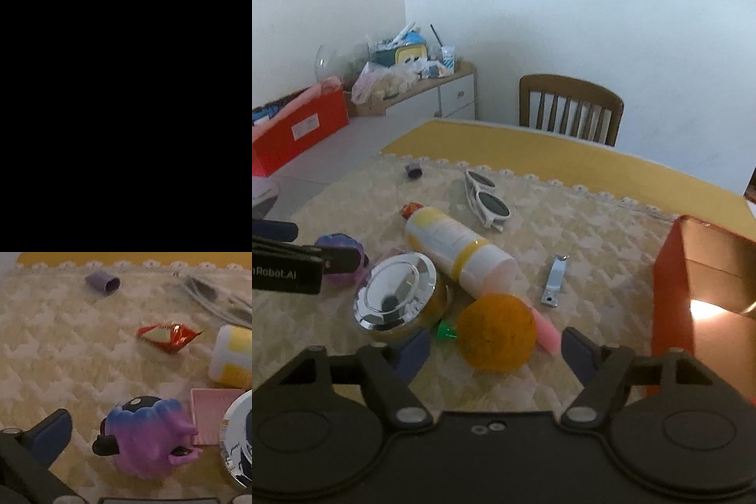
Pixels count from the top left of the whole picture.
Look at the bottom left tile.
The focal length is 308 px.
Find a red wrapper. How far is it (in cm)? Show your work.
Position in the image: (168, 335)
Edge pixels: (161, 350), (173, 323)
Size in pixels = √((173 - 161)² + (350 - 323)²) = 30 px
Real size ≈ 2.5 cm
Distance = focal length · real size / size in pixels = 308 · 2.5 / 30 = 25.7 cm
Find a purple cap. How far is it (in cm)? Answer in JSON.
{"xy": [103, 282], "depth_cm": 30.8}
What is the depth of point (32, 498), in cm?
6.2
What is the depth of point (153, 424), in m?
0.142
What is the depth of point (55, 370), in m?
0.238
